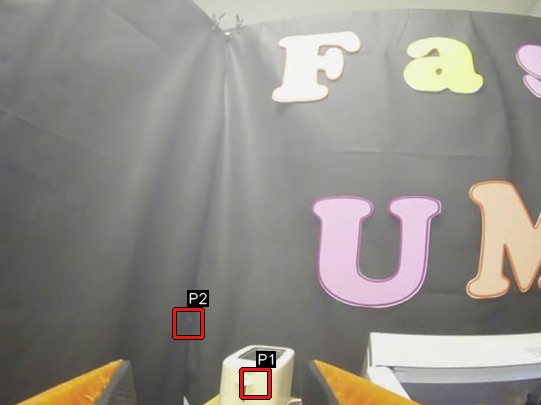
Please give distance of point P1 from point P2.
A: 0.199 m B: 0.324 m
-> B: 0.324 m
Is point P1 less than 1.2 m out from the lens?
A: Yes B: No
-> A: Yes
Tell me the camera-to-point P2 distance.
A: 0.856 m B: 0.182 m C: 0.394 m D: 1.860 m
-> A: 0.856 m
